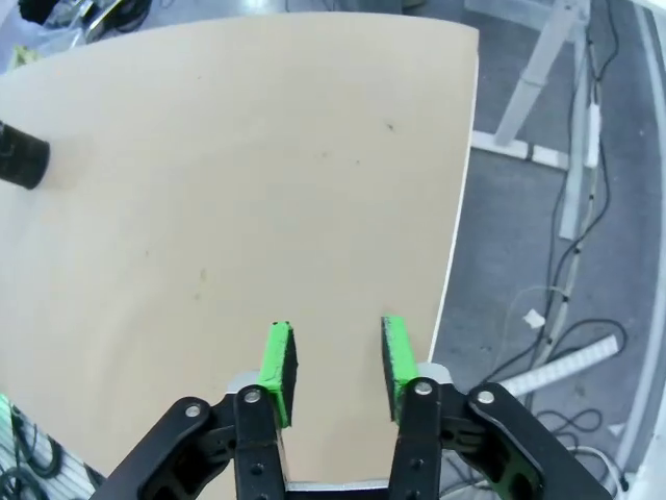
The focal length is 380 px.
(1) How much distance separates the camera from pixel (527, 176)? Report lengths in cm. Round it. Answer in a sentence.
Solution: Pixel (527, 176) lies at roughly 116cm from the camera.
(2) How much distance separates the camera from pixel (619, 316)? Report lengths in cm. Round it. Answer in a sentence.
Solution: Pixel (619, 316) lies at roughly 102cm from the camera.
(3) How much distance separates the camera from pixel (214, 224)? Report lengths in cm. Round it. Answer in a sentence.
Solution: Pixel (214, 224) lies at roughly 36cm from the camera.
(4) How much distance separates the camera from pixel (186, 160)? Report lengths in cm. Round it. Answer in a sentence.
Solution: Pixel (186, 160) lies at roughly 38cm from the camera.
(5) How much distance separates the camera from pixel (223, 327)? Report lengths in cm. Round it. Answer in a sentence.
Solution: Pixel (223, 327) lies at roughly 35cm from the camera.
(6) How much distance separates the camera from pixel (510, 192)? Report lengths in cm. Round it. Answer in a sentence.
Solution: Pixel (510, 192) lies at roughly 116cm from the camera.
